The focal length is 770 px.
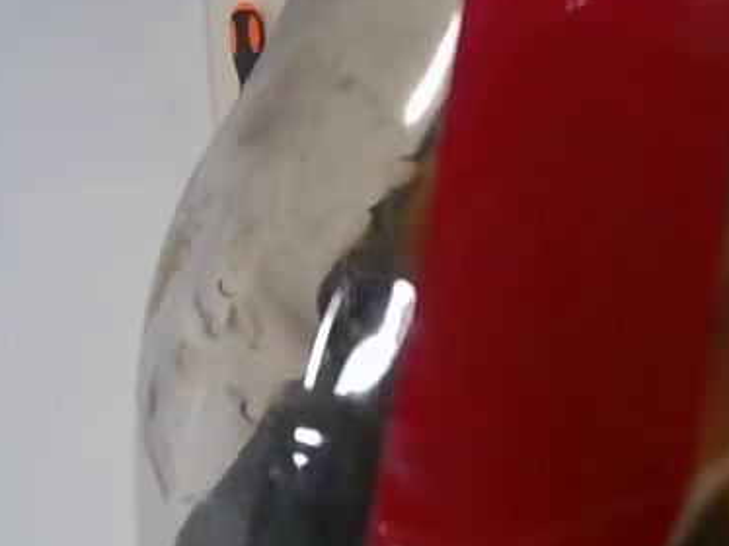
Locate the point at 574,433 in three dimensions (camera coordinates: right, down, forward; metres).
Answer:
(0.023, 0.018, 0.084)

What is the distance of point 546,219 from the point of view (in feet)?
0.361

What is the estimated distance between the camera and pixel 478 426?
0.268ft

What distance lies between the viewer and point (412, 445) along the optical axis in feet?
0.259

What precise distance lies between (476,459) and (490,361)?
1.5 centimetres

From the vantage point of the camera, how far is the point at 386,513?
7.1cm

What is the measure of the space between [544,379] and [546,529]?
0.021 metres

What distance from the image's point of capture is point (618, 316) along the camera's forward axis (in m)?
0.102

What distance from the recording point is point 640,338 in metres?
0.102

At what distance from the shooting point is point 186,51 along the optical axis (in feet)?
2.510

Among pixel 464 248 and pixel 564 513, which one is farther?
pixel 464 248

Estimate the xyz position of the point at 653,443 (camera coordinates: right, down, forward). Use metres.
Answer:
(0.034, 0.020, 0.087)

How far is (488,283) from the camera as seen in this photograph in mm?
100

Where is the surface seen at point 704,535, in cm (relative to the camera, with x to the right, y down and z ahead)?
(3.2, 2.5, 7.0)

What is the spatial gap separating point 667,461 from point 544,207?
0.134 feet

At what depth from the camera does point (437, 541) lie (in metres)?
0.069

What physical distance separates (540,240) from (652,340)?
0.020 meters
